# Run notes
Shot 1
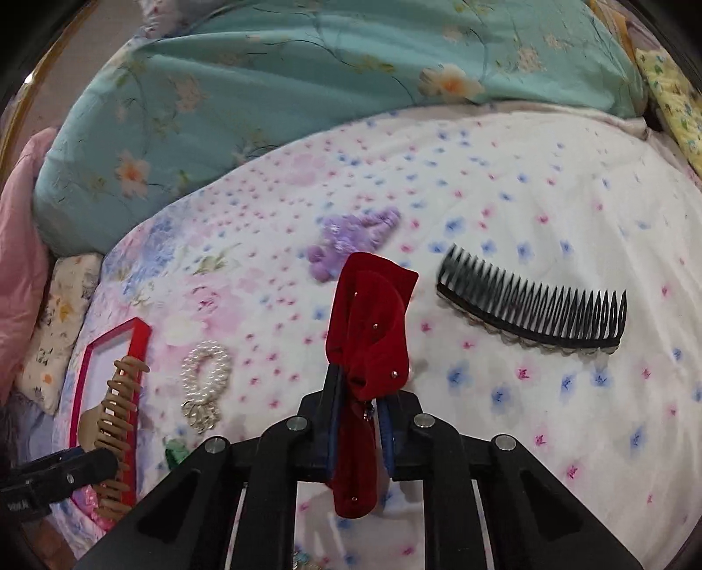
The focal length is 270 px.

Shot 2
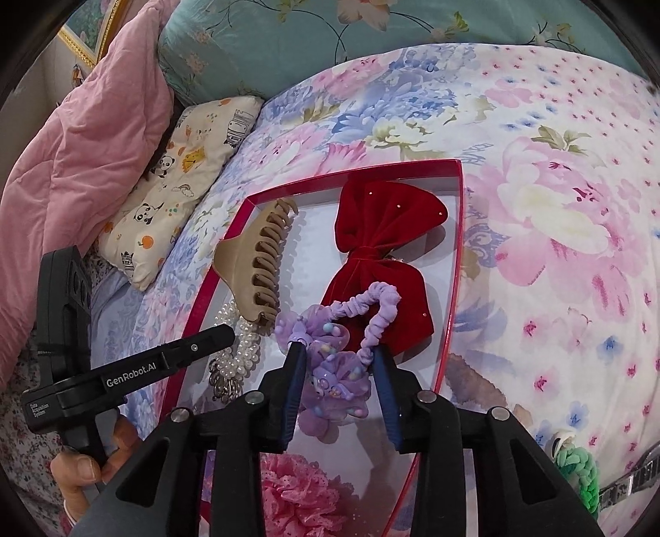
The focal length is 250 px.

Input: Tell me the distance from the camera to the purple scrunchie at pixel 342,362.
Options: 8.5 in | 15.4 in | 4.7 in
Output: 4.7 in
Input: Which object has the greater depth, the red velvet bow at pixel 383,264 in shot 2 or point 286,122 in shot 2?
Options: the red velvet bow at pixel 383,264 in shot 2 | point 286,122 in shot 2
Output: point 286,122 in shot 2
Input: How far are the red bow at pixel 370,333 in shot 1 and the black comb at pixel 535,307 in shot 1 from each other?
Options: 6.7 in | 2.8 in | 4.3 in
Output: 4.3 in
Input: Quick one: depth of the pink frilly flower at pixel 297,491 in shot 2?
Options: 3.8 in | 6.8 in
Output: 3.8 in
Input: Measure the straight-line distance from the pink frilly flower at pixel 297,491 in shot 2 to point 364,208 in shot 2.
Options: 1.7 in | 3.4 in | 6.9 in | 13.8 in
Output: 6.9 in
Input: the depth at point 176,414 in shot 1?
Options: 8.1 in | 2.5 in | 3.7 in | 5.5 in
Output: 8.1 in
